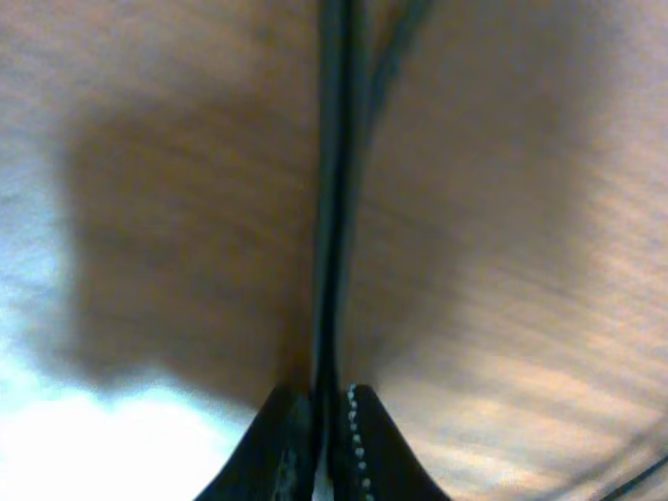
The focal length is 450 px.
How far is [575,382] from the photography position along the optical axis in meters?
0.12

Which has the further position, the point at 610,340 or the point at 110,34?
the point at 610,340

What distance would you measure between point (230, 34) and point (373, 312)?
5.8 centimetres

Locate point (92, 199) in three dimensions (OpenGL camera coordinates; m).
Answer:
(-0.040, 0.008, -0.073)

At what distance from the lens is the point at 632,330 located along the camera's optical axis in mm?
117

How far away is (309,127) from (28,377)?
6.7 centimetres

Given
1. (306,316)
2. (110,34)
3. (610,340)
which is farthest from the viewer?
(610,340)

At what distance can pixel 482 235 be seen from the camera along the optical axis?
3.79 inches

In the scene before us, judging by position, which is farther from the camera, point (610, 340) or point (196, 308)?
point (610, 340)

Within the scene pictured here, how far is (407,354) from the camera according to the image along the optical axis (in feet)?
0.33

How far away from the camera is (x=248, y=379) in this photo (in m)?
0.09

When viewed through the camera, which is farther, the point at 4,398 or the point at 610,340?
the point at 610,340

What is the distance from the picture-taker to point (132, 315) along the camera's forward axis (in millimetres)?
81

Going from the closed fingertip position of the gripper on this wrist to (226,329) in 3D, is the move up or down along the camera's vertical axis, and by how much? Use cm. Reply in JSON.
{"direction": "up", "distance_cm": 1.9}

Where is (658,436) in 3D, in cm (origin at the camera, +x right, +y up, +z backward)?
(9.6, -5.5, -13.4)

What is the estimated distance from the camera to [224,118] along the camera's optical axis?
75mm

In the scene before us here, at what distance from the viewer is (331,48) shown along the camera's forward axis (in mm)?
76

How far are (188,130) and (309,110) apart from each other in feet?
0.07

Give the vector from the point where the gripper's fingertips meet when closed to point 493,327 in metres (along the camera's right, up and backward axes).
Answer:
(0.040, 0.016, -0.009)

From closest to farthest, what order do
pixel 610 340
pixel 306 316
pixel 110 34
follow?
1. pixel 110 34
2. pixel 306 316
3. pixel 610 340

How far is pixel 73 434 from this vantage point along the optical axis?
85 mm

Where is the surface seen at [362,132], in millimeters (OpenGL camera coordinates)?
(5, 21, -82)

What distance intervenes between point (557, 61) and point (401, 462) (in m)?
0.08

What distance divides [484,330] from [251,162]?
0.212 feet

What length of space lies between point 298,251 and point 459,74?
0.145 feet

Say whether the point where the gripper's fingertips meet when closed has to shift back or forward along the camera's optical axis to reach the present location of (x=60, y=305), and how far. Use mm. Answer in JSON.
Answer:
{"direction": "back", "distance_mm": 18}

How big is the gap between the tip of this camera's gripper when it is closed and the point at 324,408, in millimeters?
2
